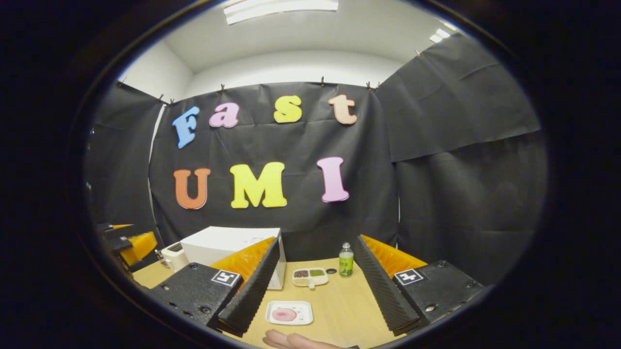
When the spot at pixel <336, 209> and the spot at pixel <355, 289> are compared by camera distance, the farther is the spot at pixel <336, 209>.
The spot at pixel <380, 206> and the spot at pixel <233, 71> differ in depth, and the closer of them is the spot at pixel <380, 206>.
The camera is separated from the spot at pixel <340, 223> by 36.5 inches.
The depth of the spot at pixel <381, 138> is 38.5 inches.
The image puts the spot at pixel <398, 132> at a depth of 34.4 inches.
